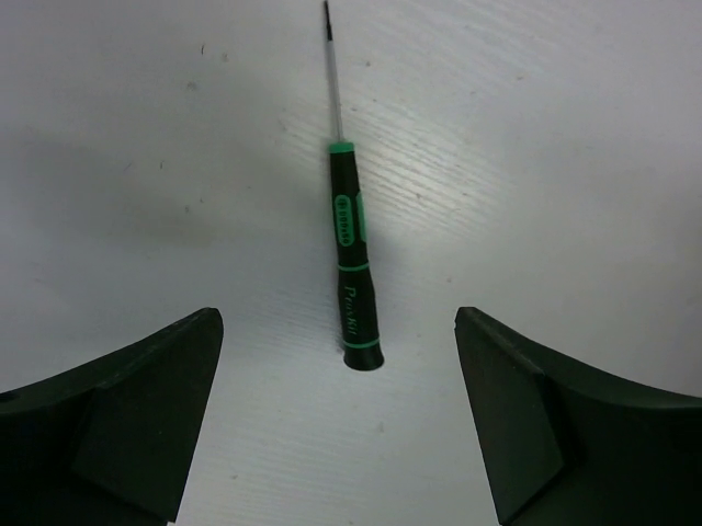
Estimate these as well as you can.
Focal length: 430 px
[INFO] nearest pick (the spot at pixel (x=69, y=494), the spot at pixel (x=471, y=251)): the spot at pixel (x=69, y=494)
[INFO] Distance (the spot at pixel (x=337, y=96), the spot at pixel (x=471, y=251)): 8.8 centimeters
[INFO] the spot at pixel (x=652, y=152) depth value: 19.3 centimeters
[INFO] deeper object, the spot at pixel (x=337, y=96) vs the spot at pixel (x=318, y=471): the spot at pixel (x=318, y=471)
